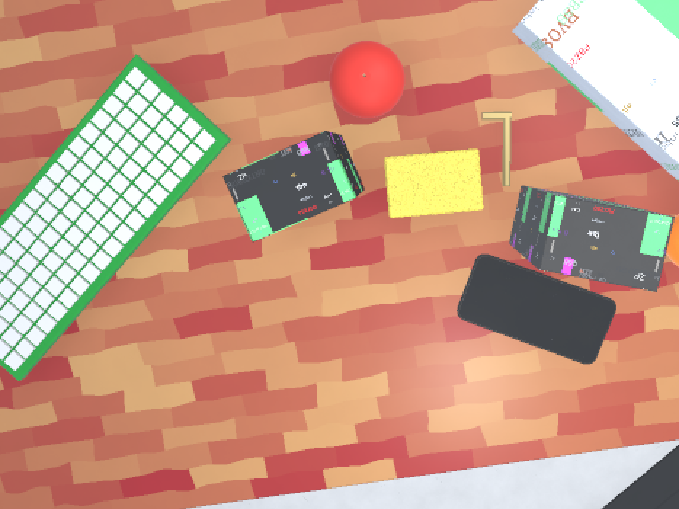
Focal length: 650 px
Q1. What depth does the camera see the box at (294, 183) at?
A1. Roughly 21.8 inches from the viewpoint.

Q2. Quick one: depth of the keyboard at (80, 218)?
A2. It's roughly 27.8 inches from the lens.

Q3. The sponge at (434, 183) and the surface at (297, 204): which is further from the camera?
A3. The sponge at (434, 183) is the farther one.

Q4. How far is the surface at (93, 227) from where the picture was taken?
A4. Maybe 28.0 inches.

Q5. Distance of the hex key at (506, 140) from the lens?
A5. 25.9 inches, roughly.

Q6. distance from camera to the surface at (656, 149)?
A6. The surface at (656, 149) sits about 24.3 inches away.

Q7. What's the as-the-crow-flies distance from the keyboard at (80, 218) to the hex key at (506, 140)?
A7. Estimated: 17.9 inches.

Q8. Report the point-to-point distance between the surface at (675, 346) and the sponge at (434, 183).
A8. Looks like 12.3 inches.

